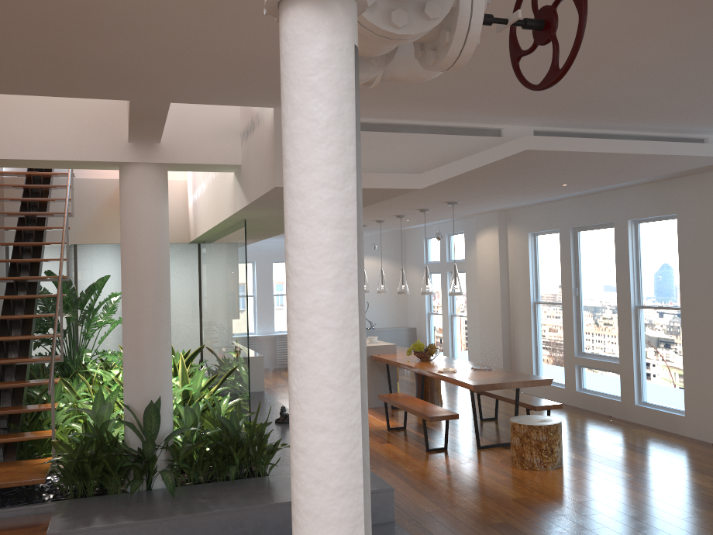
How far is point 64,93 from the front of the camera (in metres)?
3.39

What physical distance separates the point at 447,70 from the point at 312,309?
2.28 ft

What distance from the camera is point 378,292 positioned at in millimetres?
9278

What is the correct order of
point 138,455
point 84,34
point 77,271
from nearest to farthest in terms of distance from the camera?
point 84,34 < point 138,455 < point 77,271

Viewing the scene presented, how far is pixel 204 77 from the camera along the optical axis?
3.21m

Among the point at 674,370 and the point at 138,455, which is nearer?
the point at 138,455

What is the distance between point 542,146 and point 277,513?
9.30ft

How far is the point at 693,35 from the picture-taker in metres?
2.83

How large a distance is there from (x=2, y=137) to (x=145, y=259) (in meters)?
1.17

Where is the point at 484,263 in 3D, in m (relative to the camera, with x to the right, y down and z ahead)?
(2.03, -0.07, 10.89)

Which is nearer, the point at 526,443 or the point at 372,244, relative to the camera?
the point at 526,443

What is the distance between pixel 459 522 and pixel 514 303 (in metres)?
5.82

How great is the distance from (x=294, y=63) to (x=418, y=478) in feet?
18.2

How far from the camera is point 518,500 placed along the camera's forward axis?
5334 mm

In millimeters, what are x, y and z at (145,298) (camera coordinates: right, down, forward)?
(-1433, 213, 4651)

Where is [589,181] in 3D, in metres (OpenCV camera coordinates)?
(2.00, -0.74, 5.91)

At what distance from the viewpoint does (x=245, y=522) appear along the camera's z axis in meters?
4.20

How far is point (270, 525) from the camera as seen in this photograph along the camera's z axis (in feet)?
13.9

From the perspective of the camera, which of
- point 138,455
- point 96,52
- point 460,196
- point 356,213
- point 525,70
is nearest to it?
point 356,213

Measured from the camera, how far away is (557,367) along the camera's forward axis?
9472mm

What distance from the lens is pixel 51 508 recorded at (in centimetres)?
437

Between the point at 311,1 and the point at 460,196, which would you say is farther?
the point at 460,196

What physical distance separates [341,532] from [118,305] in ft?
24.9
